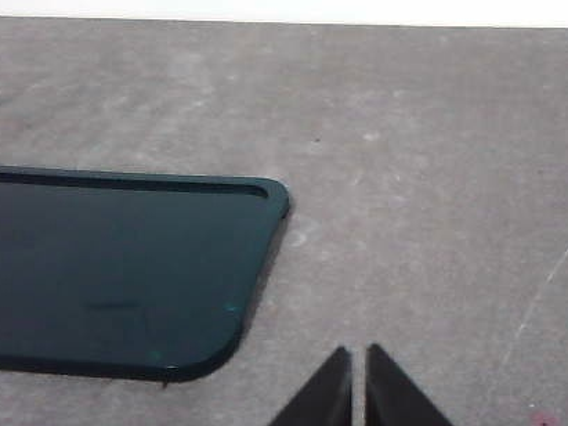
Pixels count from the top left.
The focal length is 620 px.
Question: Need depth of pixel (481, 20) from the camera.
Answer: 25.6 inches

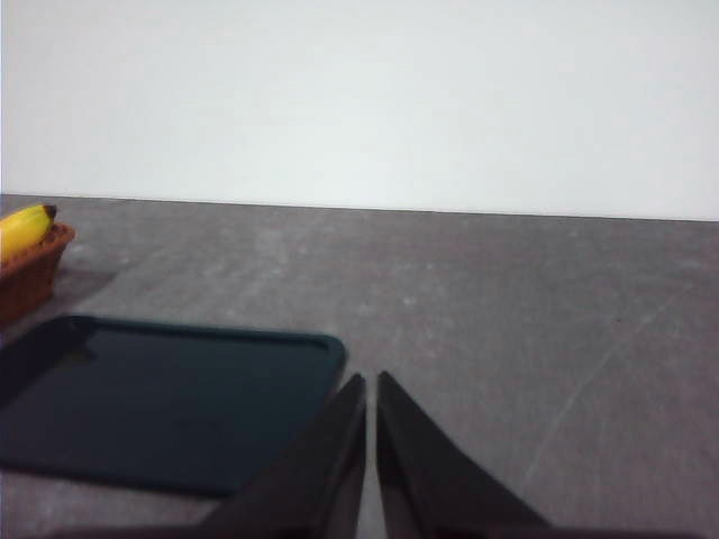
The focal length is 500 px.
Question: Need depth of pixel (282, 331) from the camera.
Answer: 16.7 inches

